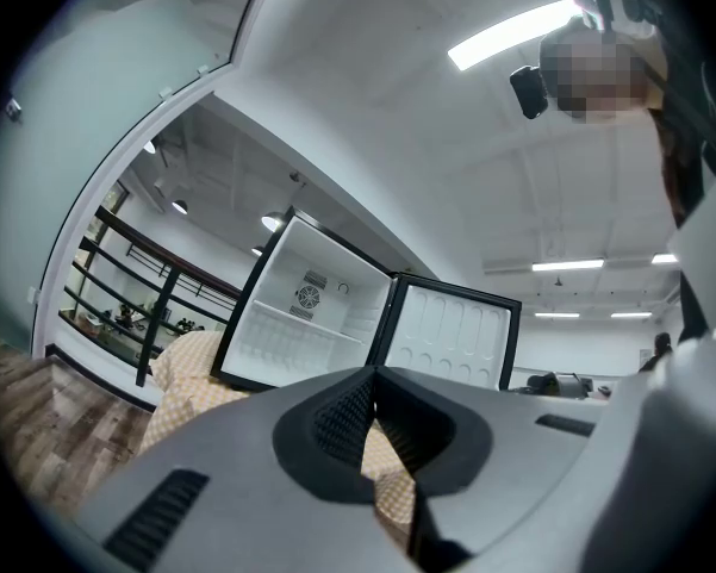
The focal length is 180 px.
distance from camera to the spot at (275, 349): 0.6 meters
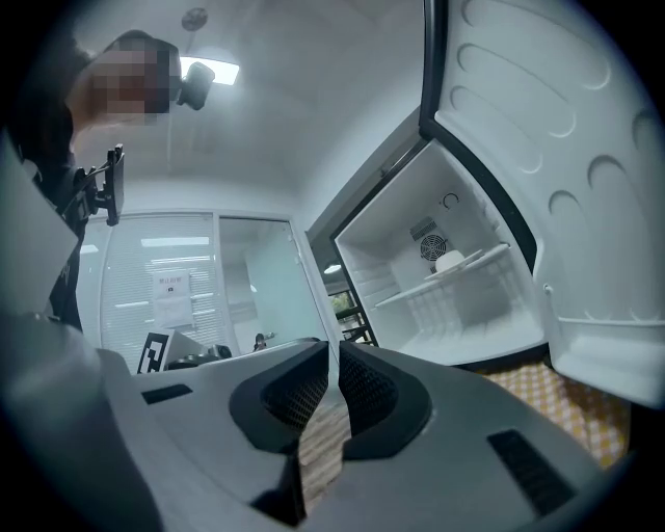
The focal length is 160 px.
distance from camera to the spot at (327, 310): 1.7 meters
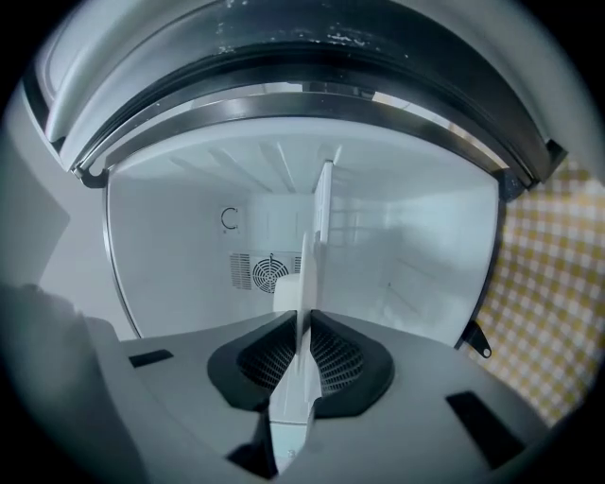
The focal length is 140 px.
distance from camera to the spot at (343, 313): 0.3 meters
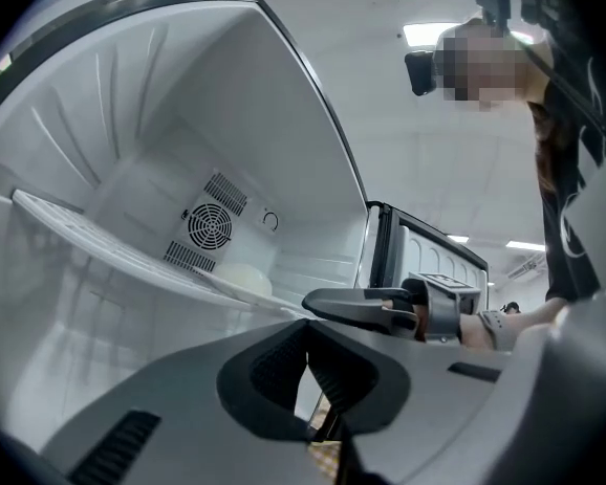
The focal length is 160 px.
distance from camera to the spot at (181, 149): 0.2 meters
